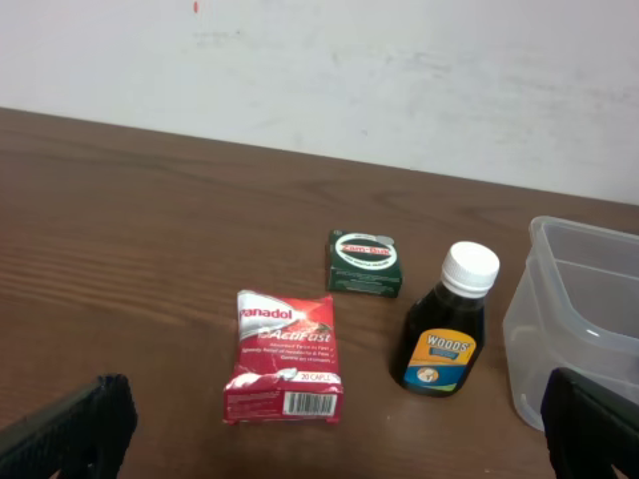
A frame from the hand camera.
The point at (483, 52) sits 515 millimeters from the camera.
The distance from the camera to the point at (49, 454) is 70 millimeters.
Along the camera's viewing axis, the point at (208, 234) is 424 millimeters out.
The distance of the point at (208, 234) from the point at (284, 39) is about 270 millimeters.
Judging by eye, the point at (284, 39) is 528 millimeters from the camera.
Judging by eye, the point at (421, 61) is 528 millimeters from the camera.
The point at (455, 89) appears at a camera distance of 543 millimeters.
